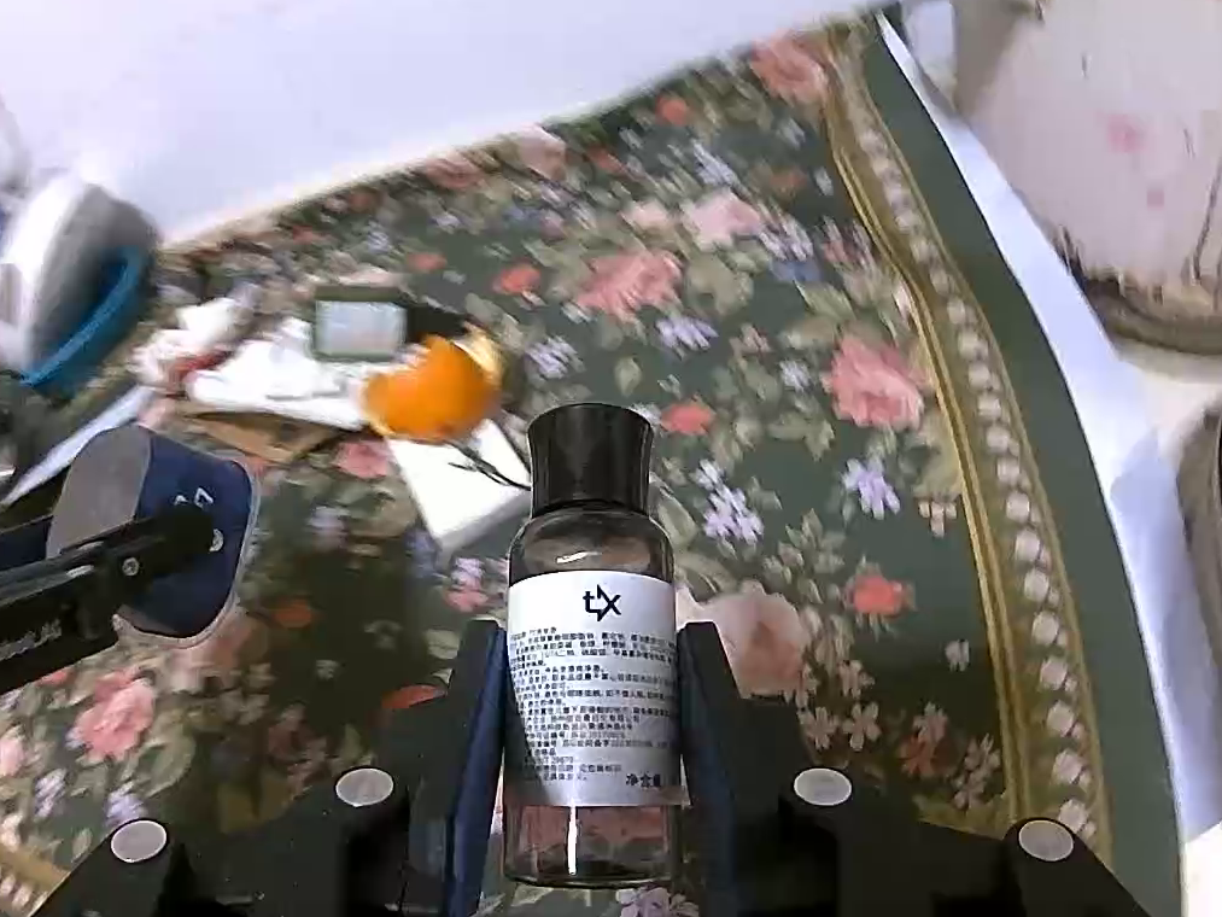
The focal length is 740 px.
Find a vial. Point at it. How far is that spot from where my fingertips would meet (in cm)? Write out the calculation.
Where the fingertips would meet: pixel (601, 663), depth: about 12.9 cm
Vial: pixel (591, 758), depth: about 10.4 cm
Ahead = object depth - fingertip depth = 10.4 - 12.9 = -2.5 cm
Right of the fingertips: about -0.2 cm
Down from the fingertips: about 0.8 cm
Total distance = sqrt(ahead^2 + right^2 + down^2) = sqrt((-2.5)^2 + (-0.2)^2 + 0.8^2) = 2.6 cm
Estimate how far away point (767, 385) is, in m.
0.348
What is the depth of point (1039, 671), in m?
0.224
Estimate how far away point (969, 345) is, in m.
0.316
